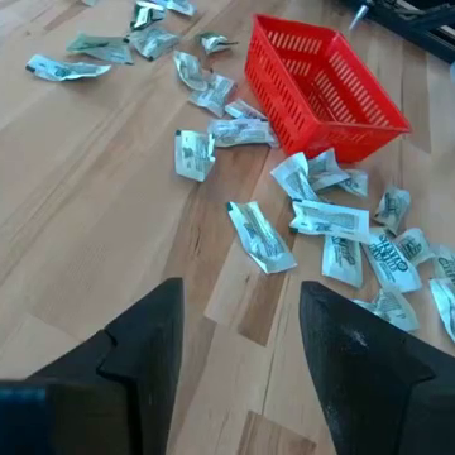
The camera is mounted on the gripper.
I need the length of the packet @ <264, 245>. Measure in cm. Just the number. 6.3
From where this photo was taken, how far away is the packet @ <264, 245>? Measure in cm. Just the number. 29.7
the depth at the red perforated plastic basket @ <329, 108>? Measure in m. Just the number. 0.437
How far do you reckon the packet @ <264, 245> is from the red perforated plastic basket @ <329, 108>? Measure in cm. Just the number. 21.8
